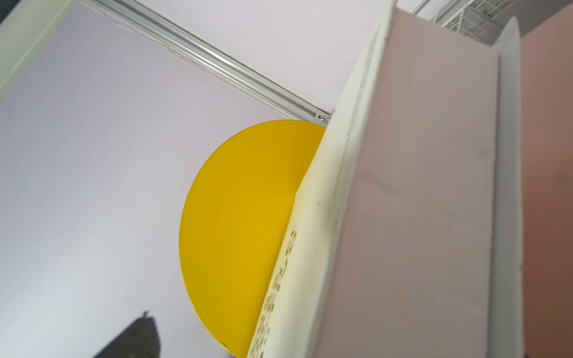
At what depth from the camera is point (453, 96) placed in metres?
0.081

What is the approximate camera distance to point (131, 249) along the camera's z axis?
0.620m

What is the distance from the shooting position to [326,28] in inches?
18.07

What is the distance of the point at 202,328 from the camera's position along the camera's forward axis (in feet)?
2.051

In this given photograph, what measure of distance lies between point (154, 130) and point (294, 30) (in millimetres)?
326

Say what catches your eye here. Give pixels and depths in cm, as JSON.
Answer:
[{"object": "large white book", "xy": [395, 243], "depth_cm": 7.1}]

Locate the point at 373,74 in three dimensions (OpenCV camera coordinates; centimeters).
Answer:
(2.2, -2.4, 8.0)

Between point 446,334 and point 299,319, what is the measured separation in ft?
0.097

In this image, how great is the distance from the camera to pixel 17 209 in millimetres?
592

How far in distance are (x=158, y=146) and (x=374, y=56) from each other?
24.53 inches

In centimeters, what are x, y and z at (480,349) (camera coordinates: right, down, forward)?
(3.8, 3.1, 6.7)

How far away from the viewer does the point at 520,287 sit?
0.217 feet

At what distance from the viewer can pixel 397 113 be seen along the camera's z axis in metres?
0.079

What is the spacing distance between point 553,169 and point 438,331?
99 millimetres

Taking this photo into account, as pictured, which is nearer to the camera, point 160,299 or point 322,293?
point 322,293

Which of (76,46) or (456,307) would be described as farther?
(76,46)

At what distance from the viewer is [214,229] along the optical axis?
0.291 metres

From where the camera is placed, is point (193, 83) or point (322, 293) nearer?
point (322, 293)
